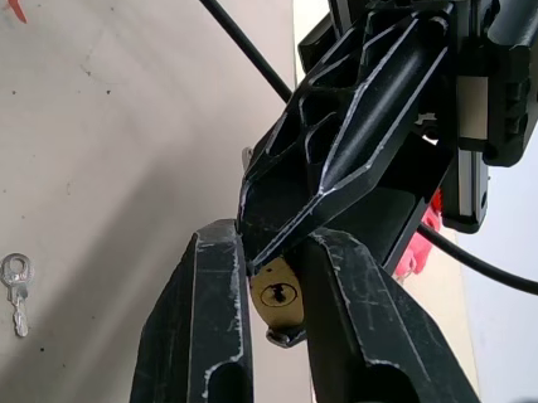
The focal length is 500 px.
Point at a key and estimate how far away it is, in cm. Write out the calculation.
Pixel: (18, 287)
Opposite edges: (16, 253), (16, 334)
Size in pixels = 334 - 253 = 81 px
Real size ≈ 2.6 cm
Depth = focal length * real size / size in pixels = 500 * 2.6 / 81 = 16.0 cm
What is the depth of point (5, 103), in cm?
17.2
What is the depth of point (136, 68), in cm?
23.3
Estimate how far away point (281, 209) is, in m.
0.096
